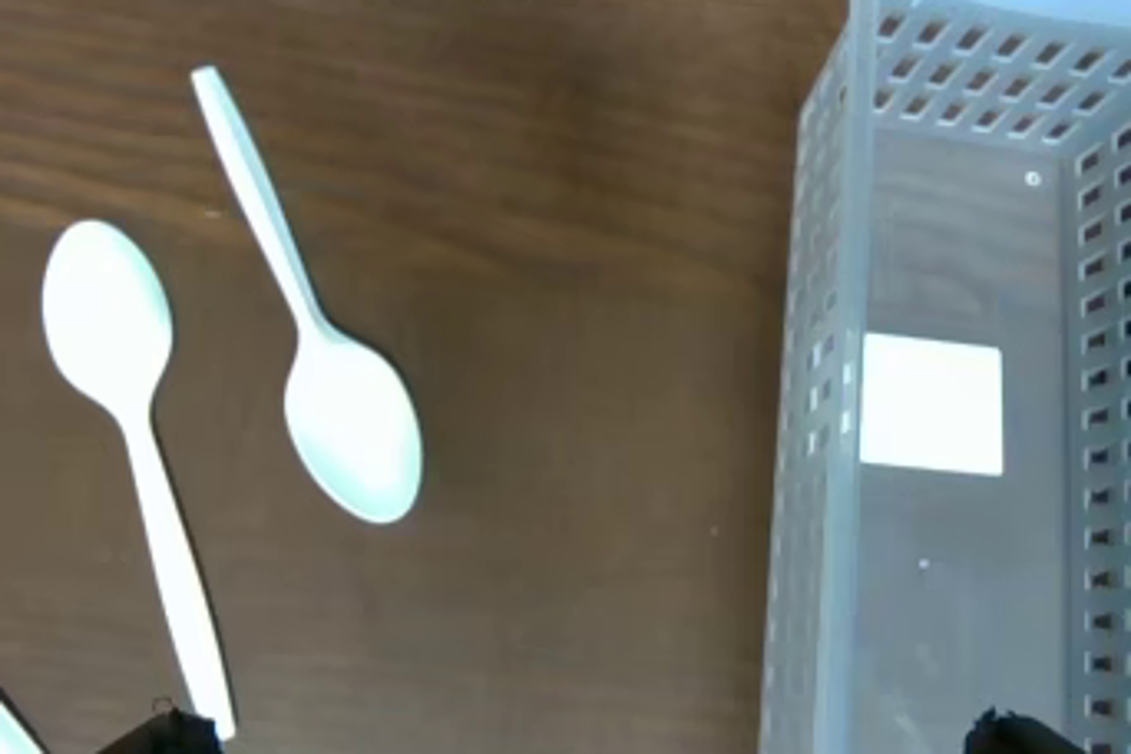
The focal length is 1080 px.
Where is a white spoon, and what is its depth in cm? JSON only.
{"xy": [100, 295], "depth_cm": 33.9}
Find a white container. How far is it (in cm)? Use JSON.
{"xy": [1043, 520], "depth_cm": 36.7}
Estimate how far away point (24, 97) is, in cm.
35.2
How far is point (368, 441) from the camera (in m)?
0.33
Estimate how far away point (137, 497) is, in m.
0.33
